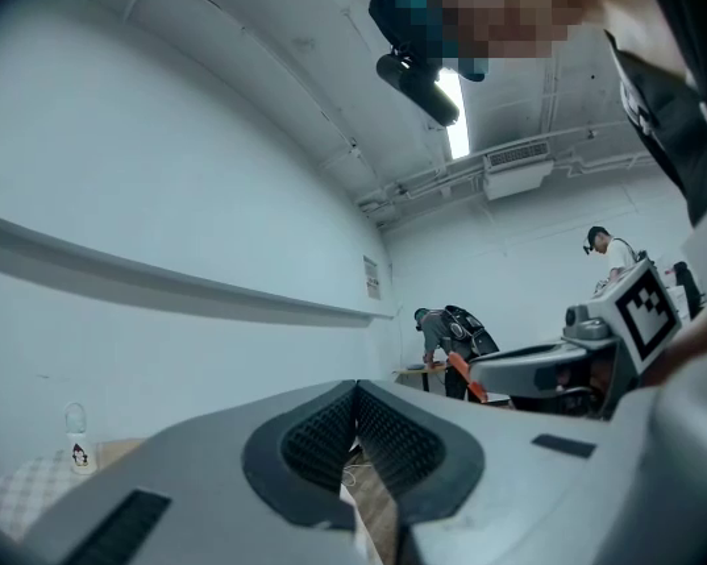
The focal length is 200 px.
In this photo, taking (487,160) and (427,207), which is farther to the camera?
(427,207)

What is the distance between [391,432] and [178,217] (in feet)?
3.691

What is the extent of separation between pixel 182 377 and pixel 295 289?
833 millimetres

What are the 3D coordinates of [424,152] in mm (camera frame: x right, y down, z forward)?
(893, -1636, 2148)

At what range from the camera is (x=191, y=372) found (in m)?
0.749

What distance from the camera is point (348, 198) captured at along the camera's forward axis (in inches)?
96.54

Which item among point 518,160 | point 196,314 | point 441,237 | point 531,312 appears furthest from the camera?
point 441,237

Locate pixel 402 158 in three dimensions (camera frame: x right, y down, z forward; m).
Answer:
(0.616, -1.564, 2.229)

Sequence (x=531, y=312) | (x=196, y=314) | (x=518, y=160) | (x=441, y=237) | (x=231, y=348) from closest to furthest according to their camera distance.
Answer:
(x=196, y=314)
(x=231, y=348)
(x=518, y=160)
(x=531, y=312)
(x=441, y=237)

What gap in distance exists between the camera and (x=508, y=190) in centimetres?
212.8

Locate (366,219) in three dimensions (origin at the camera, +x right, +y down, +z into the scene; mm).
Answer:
(193, -926, 2817)

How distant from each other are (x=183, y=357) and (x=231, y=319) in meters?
0.328

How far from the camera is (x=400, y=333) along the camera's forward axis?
277.0cm

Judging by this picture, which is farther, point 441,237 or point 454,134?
point 441,237

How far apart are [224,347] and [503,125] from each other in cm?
340.9

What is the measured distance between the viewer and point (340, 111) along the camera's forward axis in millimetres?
1622

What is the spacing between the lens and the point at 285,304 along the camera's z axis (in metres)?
1.368

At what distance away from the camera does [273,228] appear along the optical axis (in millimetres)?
1258

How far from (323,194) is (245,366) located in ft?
5.563

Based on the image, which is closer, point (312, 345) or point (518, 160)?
point (312, 345)

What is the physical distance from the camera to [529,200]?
2.191 m

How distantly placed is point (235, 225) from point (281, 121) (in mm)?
1275

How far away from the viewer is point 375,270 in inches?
103.67
